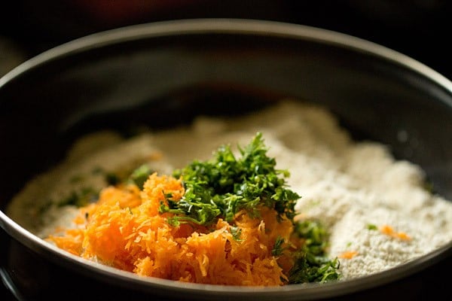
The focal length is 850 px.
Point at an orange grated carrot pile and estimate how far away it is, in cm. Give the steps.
Pixel: (179, 245)
Endpoints: (50, 236), (292, 259)
Size in pixels = sqrt((292 - 50)**2 + (259 - 236)**2) = 243 px
Physical size ~ 10.2 cm
Distance = focal length * physical size / size in pixels = 850 * 10.2 / 243 = 35.7 cm
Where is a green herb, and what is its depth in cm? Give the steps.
Pixel: (232, 186)
Endpoints: (161, 205), (288, 176)
Size in pixels = sqrt((288 - 161)**2 + (205 - 176)**2) = 130 px
Physical size ~ 5.9 cm
Distance = focal length * physical size / size in pixels = 850 * 5.9 / 130 = 38.6 cm
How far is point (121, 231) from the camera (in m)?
0.36
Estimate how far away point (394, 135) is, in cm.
48.0
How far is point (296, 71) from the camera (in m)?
0.50
